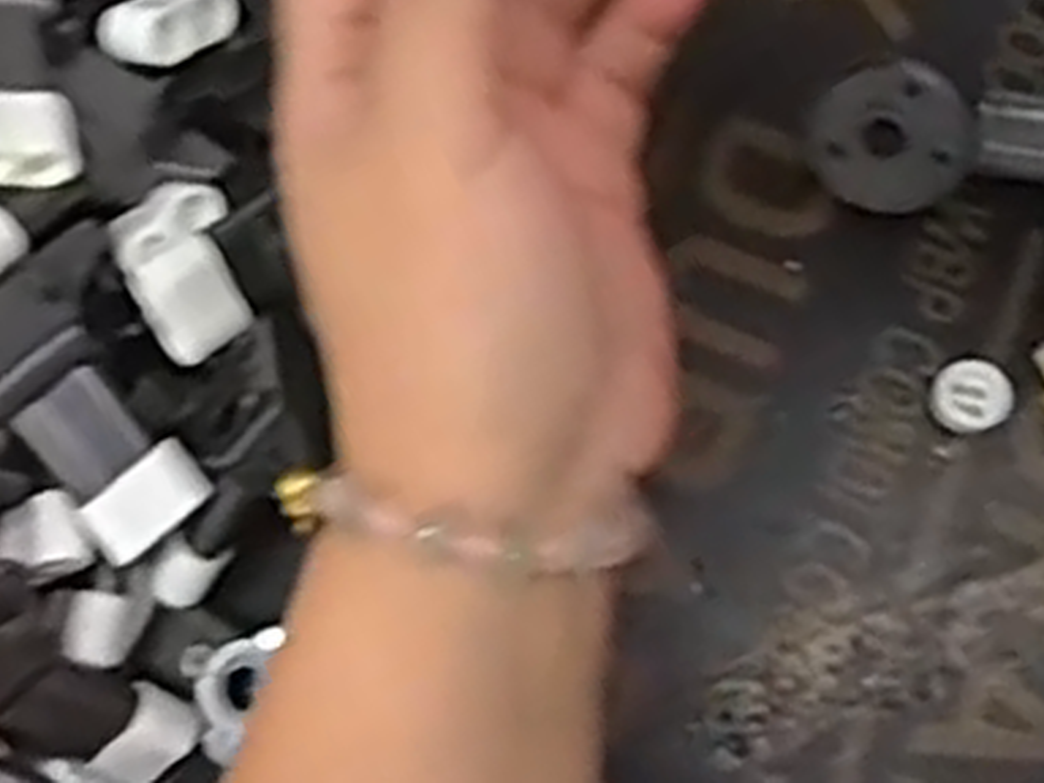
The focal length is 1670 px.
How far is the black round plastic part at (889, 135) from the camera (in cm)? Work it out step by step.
Edge pixels: (806, 135), (973, 135)
True span ≈ 4.4 cm
Span in pixels = 973 − 806 = 167 px
Distance from the camera = focal length × true span ÷ span in pixels = 1670 × 4.4 ÷ 167 = 44.0 cm
